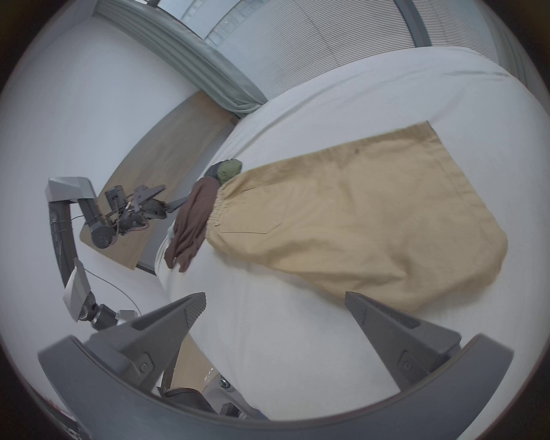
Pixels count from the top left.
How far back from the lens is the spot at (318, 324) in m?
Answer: The distance from the camera to the spot at (318, 324) is 0.146 m.
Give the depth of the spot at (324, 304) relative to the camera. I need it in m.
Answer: The range from the camera to the spot at (324, 304) is 0.154 m.
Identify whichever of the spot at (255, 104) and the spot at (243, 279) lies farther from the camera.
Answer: Out of the spot at (255, 104) and the spot at (243, 279), the one further from the camera is the spot at (255, 104).
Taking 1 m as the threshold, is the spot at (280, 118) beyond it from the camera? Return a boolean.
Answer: False
